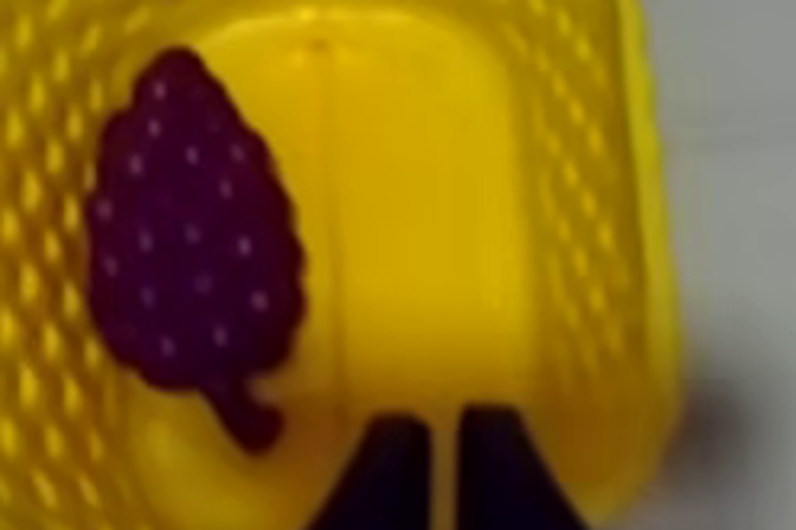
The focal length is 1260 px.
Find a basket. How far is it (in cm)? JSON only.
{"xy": [630, 104], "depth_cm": 29.9}
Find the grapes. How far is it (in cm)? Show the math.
Location: (194, 232)
Edge pixels: (91, 250), (303, 250)
Span in pixels = 303 - 91 = 212 px
Real span ≈ 6.2 cm
Distance = focal length · real span / span in pixels = 1260 · 6.2 / 212 = 36.8 cm
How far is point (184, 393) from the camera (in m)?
0.38
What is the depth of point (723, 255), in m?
0.40
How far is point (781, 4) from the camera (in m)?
0.43
